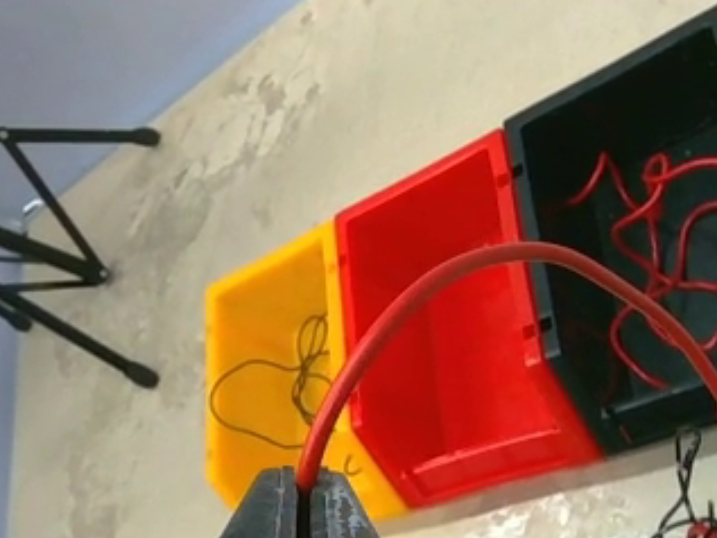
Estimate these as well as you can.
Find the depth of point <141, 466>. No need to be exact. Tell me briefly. Relative to the camera, point <141, 466> sits at a depth of 732 mm.
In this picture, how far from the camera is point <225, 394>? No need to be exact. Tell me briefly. Looking through the camera, point <225, 394> is about 580 mm away.
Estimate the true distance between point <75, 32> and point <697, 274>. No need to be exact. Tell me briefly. Measured point to point, point <75, 32> and point <697, 274> are 621 mm apart.
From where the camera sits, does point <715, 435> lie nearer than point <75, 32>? yes
